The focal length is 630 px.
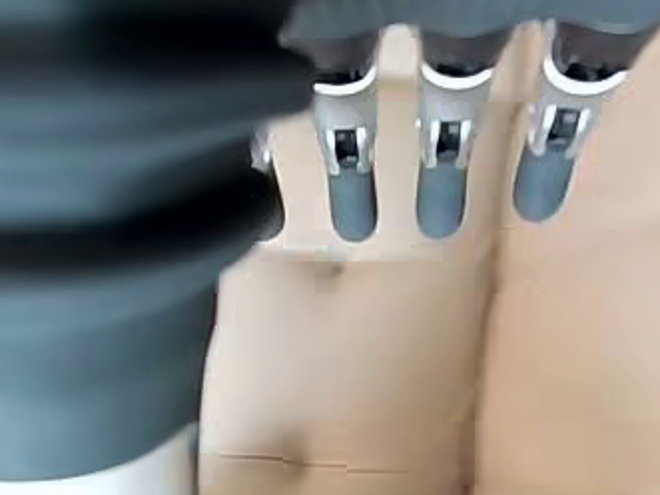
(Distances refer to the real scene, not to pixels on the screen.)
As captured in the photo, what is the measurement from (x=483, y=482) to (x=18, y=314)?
0.61m

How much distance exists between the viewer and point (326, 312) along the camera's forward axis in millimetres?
624

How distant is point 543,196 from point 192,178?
0.15 meters

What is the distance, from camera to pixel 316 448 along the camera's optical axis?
1.905 ft

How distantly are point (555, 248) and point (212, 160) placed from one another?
1.885 feet

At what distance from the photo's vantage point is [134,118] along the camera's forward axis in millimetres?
55

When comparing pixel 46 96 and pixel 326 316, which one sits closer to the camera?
pixel 46 96

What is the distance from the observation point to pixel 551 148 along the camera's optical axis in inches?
6.81

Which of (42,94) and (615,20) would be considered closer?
(42,94)

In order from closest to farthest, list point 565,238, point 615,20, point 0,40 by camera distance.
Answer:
1. point 0,40
2. point 615,20
3. point 565,238

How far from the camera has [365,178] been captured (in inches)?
7.60

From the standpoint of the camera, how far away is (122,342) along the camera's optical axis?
0.07m

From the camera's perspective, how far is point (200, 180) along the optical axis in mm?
64

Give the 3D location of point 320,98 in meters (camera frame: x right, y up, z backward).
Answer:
(-0.002, 0.034, -0.156)

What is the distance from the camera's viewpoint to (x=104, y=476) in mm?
74

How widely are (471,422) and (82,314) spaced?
1.886 ft

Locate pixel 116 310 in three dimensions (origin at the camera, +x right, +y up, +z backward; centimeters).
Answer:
(-2.1, -0.6, -6.2)

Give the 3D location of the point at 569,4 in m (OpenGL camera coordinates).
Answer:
(0.028, 0.028, -0.081)

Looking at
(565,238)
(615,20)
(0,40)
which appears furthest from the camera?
(565,238)

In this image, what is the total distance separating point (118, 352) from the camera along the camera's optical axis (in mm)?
65

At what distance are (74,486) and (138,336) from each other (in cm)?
2.4

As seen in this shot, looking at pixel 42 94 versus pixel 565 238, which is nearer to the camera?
pixel 42 94
